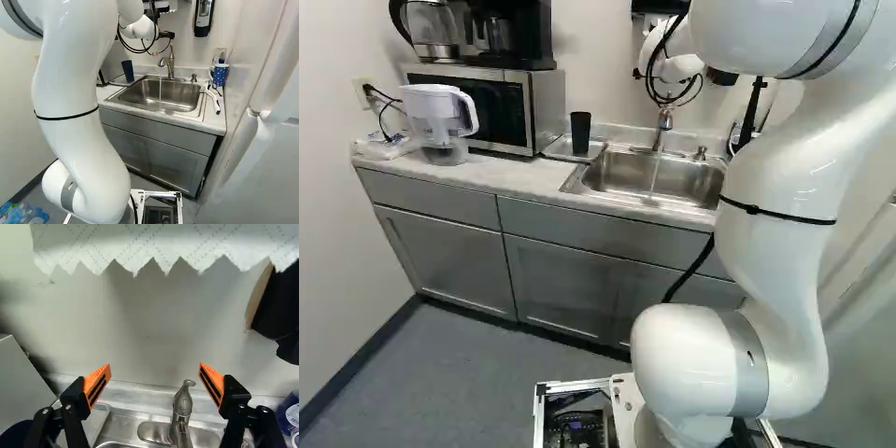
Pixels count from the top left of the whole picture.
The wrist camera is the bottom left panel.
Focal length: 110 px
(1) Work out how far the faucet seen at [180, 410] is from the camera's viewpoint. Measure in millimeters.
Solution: I'd say 268 mm.
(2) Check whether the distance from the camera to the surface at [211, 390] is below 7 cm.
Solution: No.
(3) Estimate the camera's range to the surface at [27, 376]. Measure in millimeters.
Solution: 345 mm.
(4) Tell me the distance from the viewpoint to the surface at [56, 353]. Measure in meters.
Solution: 0.416 m or so.
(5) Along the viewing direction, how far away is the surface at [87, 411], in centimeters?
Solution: 12.1 cm.
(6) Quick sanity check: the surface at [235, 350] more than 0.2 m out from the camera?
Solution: Yes.
